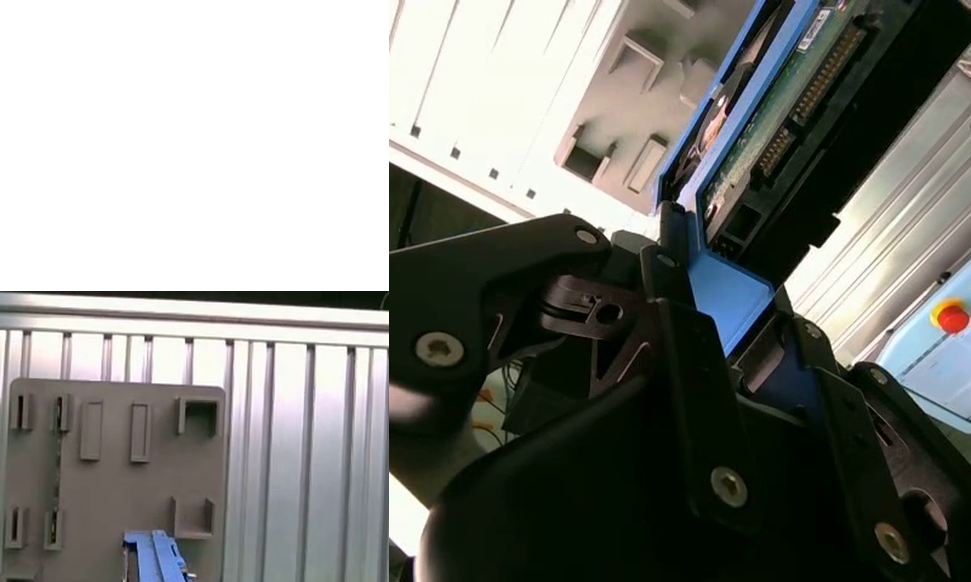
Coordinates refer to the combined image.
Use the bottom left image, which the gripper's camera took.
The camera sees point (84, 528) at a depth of forty-seven centimetres.
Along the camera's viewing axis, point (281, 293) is one hundred thirty-four centimetres out.
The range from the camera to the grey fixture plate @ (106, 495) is forty-seven centimetres.
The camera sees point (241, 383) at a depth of fifty centimetres.
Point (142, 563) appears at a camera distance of nineteen centimetres.
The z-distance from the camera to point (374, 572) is fifty-one centimetres.
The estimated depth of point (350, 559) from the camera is fifty-one centimetres.
